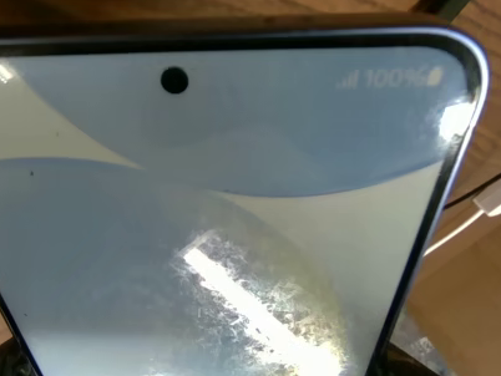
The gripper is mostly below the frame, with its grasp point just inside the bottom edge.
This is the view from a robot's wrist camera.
Camera frame question: should the TCP go up or down to point at the phone? -> Up
What depth does the camera see the phone at? -> About 6.0 cm
